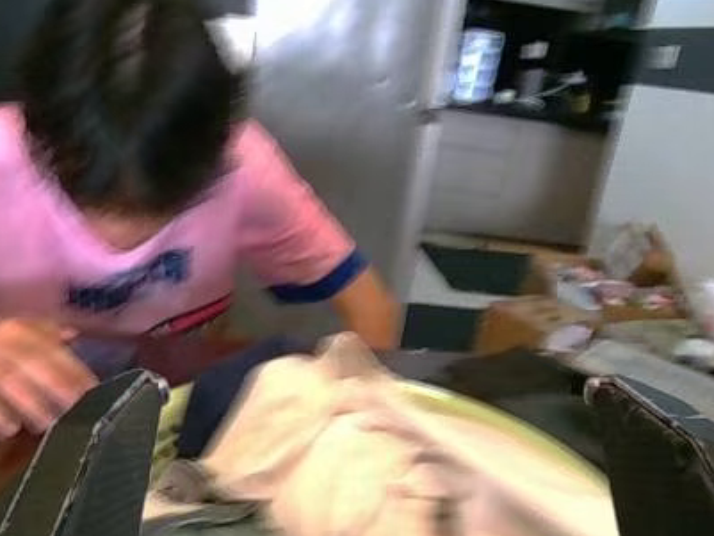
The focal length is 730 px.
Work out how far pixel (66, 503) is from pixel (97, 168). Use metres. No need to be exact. The distance is about 0.52 meters.
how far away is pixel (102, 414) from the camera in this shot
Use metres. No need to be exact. Pixel (102, 414) sits about 0.09 meters away.
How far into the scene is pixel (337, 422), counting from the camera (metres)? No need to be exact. About 0.39 meters.
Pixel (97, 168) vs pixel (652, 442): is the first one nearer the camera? No
